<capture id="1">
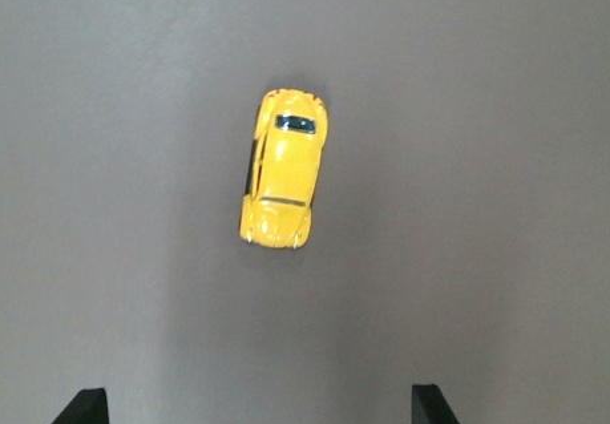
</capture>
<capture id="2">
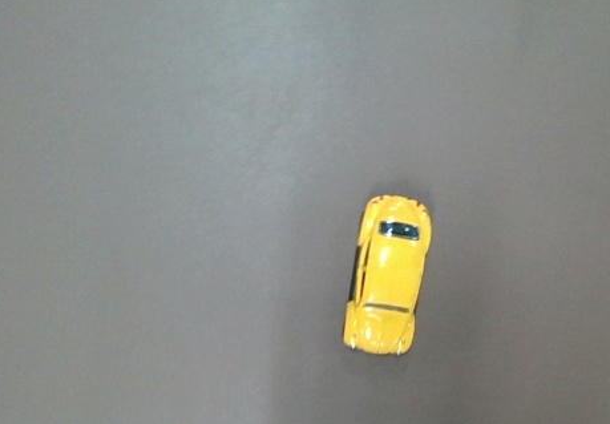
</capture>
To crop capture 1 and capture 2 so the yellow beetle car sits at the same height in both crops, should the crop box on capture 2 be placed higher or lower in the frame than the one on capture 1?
lower
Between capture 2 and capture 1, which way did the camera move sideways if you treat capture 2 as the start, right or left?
right
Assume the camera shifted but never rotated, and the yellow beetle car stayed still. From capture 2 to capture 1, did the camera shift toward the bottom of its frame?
yes
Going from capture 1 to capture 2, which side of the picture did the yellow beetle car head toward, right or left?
right
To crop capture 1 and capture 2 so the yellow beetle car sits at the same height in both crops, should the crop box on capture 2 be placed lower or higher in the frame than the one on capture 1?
lower
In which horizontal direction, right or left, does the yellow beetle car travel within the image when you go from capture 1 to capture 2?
right
